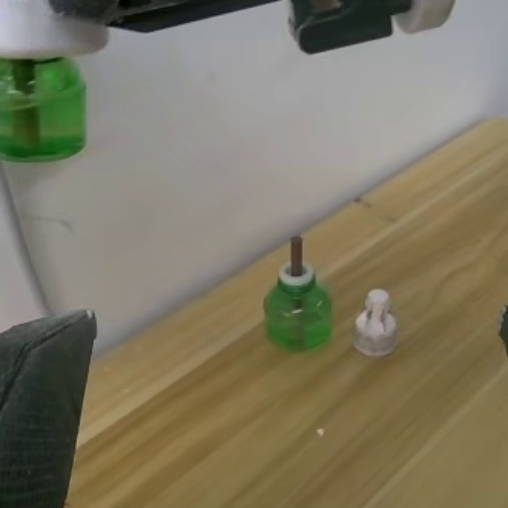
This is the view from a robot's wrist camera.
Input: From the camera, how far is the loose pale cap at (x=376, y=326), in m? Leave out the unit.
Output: 0.371
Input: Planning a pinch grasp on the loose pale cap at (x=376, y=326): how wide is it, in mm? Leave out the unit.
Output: 25
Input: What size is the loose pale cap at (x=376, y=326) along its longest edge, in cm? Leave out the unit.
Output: 4.2
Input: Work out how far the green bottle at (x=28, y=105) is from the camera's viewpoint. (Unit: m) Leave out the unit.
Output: 0.203
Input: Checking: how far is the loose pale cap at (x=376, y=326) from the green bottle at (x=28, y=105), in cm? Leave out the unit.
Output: 24.2
